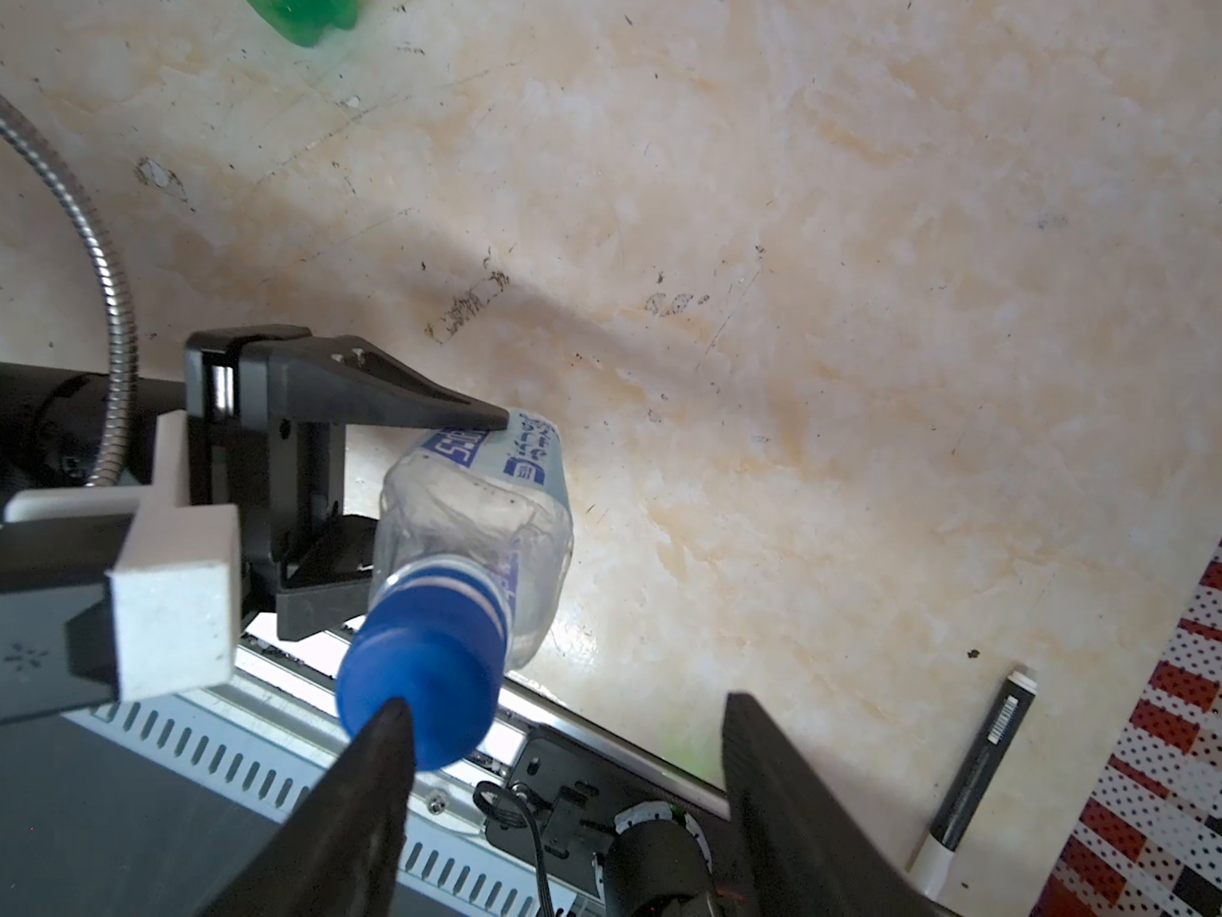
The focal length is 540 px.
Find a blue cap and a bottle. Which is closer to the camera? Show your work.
Blue cap: at (429, 646), depth ≈ 10.1 cm
Bottle: at (477, 535), depth ≈ 14.8 cm
Compare the depths: 10.1 < 14.8
Answer: blue cap
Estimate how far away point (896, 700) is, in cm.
34.8
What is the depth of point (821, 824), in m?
0.066
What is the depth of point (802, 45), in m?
0.333
